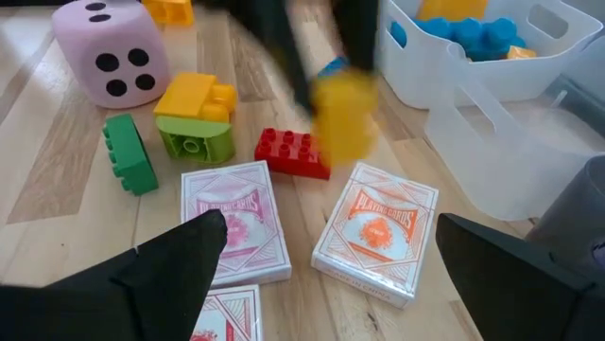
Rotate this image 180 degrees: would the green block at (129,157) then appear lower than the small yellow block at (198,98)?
no
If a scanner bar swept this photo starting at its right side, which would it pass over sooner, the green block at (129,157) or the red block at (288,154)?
the red block
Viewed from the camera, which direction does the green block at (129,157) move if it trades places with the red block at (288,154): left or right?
right
